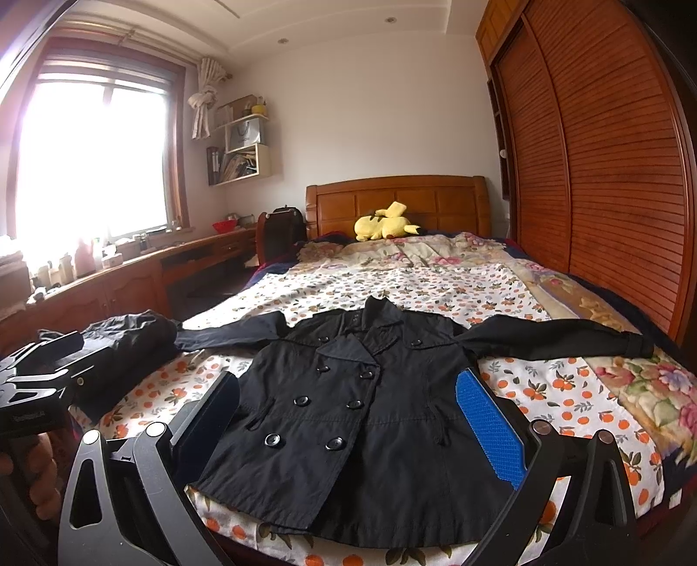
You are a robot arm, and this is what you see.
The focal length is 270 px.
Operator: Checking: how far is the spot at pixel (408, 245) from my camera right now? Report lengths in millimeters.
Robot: 1694 millimeters
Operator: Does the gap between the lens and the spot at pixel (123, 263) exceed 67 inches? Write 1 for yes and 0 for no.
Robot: 0
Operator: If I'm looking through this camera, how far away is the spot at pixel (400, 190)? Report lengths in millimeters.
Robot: 1987 millimeters
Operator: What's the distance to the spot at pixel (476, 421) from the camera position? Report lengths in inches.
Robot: 3.5 inches
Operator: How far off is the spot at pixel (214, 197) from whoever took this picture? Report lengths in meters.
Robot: 2.196 meters
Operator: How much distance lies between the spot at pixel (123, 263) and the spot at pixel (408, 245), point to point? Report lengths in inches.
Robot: 67.7 inches
